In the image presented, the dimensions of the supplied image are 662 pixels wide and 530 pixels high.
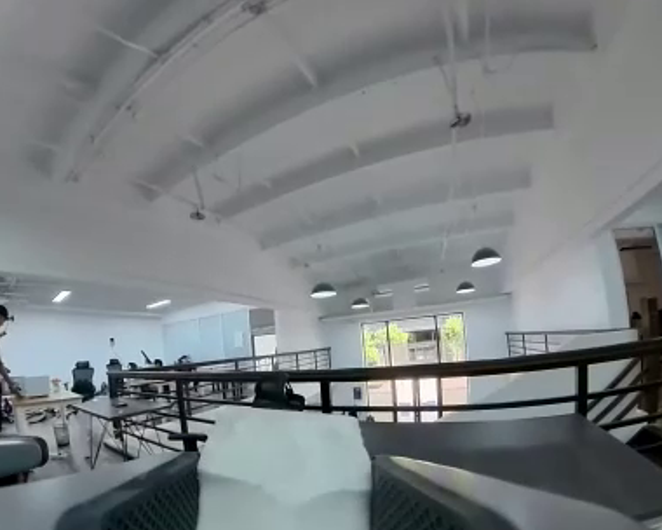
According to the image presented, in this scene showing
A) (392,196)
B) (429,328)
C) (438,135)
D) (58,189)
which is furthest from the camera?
(429,328)

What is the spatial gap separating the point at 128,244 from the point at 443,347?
8474 mm

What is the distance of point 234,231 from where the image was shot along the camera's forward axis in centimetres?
592.2

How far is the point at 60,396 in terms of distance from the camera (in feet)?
6.849

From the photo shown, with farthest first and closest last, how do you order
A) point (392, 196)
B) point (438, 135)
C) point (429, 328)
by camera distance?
point (429, 328) > point (392, 196) > point (438, 135)

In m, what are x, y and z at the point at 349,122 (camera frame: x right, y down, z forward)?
(0.283, -1.952, 3.632)

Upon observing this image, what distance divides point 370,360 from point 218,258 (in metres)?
5.477

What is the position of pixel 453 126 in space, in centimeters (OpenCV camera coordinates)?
(118.4, -135.8, 248.1)

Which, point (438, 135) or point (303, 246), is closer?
point (438, 135)

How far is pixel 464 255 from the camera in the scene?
7.965 meters

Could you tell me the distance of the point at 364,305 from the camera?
8213 millimetres

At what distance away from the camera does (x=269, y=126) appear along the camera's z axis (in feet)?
10.178

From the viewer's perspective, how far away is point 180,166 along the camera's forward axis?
3584 mm

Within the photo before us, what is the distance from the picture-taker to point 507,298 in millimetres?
7747

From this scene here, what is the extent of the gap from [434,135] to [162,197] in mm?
4499

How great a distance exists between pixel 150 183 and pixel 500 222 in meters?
7.402

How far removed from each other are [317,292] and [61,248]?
461.8cm

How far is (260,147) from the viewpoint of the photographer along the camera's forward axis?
382.4 cm

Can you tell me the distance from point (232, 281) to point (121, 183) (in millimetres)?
2934

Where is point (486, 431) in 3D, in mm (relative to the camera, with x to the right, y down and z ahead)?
(758, 715, 1003)

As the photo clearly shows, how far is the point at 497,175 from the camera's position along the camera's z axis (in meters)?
4.857

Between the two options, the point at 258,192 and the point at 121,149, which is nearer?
the point at 121,149

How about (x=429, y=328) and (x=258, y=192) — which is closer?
(x=258, y=192)
